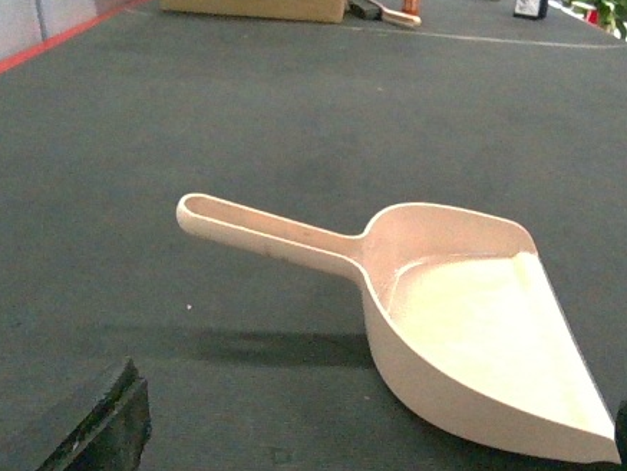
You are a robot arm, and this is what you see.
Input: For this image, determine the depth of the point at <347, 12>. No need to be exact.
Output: 159 cm
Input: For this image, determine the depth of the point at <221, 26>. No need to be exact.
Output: 133 cm
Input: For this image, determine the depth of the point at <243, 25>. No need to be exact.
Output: 136 cm
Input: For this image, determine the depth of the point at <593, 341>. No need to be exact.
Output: 42 cm
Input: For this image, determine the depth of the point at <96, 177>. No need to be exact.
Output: 63 cm
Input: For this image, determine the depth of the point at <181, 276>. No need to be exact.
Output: 48 cm
